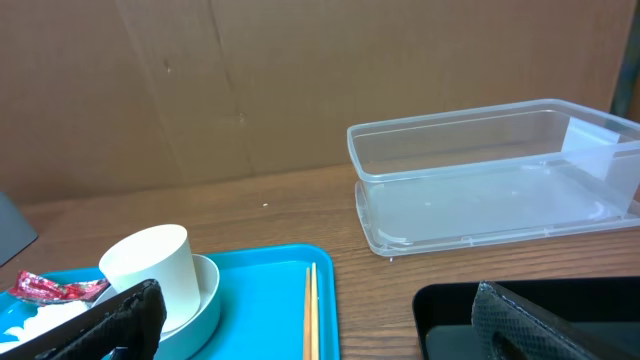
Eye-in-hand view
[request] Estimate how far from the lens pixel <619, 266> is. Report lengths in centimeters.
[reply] about 31.4 cm
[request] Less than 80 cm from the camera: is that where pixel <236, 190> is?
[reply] yes
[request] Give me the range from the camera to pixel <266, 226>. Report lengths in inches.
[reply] about 18.8 in
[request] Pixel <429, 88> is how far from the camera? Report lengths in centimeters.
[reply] about 56.9 cm
